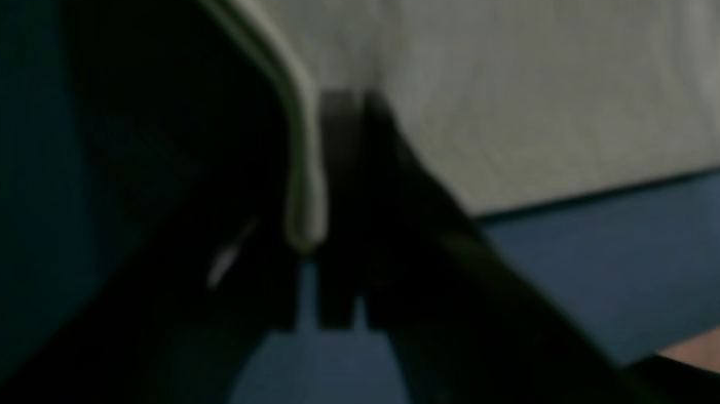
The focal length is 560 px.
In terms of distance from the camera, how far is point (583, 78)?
165mm

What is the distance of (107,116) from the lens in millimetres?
97

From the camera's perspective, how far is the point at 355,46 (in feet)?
0.404

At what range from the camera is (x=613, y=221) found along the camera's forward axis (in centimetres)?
17.6

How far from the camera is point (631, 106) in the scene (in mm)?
176

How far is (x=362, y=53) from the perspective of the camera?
0.124 metres

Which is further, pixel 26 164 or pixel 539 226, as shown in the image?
pixel 539 226

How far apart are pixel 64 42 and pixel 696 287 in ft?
0.702

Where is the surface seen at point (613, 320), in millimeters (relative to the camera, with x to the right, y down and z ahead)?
(78, 36, 178)

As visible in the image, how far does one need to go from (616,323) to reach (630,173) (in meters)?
0.047

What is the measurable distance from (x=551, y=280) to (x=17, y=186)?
134 millimetres

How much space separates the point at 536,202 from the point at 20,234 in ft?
0.409

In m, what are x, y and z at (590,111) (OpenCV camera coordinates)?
(0.067, -0.027, 0.167)

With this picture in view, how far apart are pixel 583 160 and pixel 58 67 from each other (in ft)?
0.453

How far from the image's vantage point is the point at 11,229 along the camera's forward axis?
94 millimetres

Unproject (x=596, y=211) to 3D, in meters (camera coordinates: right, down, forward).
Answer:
(0.071, 0.003, 0.172)

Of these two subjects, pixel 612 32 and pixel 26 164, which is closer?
pixel 26 164

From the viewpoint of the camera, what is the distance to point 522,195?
15.4cm

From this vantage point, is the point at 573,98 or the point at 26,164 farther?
the point at 573,98

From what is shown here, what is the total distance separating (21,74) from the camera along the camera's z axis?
92 mm
